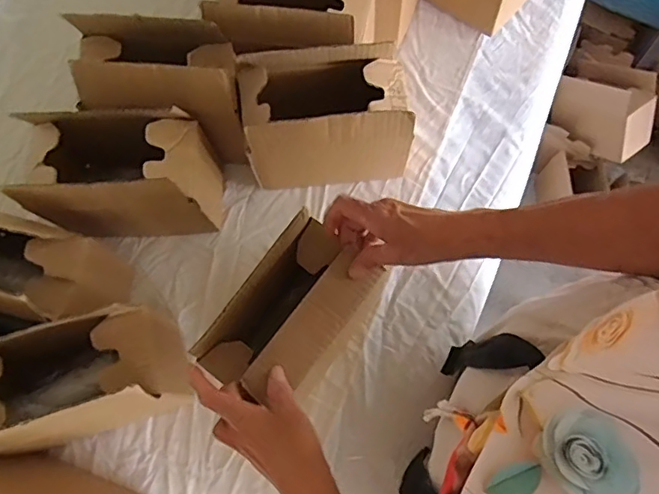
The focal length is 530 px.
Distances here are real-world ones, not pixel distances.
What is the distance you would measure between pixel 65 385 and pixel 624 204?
0.534 m

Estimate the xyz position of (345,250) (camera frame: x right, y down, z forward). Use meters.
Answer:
(0.016, 0.003, 0.513)

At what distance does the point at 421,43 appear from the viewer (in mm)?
749

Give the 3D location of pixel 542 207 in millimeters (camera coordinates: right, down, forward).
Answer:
(168, -31, 413)

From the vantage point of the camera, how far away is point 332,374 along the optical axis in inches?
23.96

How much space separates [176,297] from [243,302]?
0.551ft

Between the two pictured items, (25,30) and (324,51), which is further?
(25,30)

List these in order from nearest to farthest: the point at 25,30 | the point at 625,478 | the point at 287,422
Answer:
the point at 625,478 → the point at 287,422 → the point at 25,30

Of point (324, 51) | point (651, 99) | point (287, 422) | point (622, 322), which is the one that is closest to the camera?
point (622, 322)

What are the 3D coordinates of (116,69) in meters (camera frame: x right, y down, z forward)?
(-0.224, -0.187, 0.566)

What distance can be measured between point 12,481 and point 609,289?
538 millimetres

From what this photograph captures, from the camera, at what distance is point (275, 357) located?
0.497m

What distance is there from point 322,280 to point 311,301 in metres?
0.023

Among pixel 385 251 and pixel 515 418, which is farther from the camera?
pixel 385 251

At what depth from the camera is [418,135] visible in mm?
699

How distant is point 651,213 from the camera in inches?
13.66

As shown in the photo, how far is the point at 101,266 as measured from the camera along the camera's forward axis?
567 mm

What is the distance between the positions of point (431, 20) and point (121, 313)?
575 mm

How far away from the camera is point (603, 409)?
21.1 centimetres

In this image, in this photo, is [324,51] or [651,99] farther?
[651,99]

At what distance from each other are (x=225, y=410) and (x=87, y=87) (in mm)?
380

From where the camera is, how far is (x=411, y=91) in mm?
718

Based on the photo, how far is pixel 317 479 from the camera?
39.4 cm
